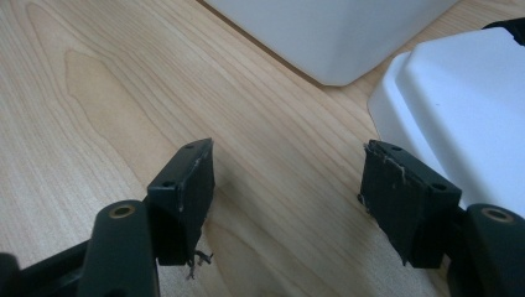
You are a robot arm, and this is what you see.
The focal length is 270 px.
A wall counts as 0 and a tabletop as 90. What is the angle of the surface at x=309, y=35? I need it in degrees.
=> approximately 0 deg
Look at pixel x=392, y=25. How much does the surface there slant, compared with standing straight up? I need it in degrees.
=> approximately 4 deg
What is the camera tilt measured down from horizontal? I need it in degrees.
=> approximately 60 deg
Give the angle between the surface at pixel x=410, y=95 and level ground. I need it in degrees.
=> approximately 74 deg
